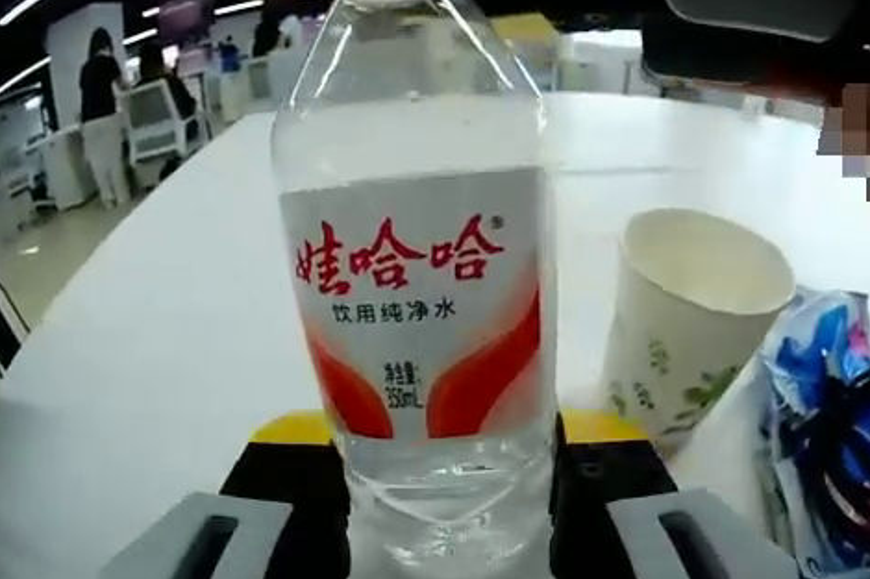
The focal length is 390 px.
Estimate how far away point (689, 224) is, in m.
0.133
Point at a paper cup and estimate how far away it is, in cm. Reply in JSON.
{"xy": [706, 285], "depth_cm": 13.3}
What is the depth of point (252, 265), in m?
0.262
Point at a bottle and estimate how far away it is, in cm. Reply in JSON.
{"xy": [410, 124], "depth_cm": 6.1}
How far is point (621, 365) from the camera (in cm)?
12.2
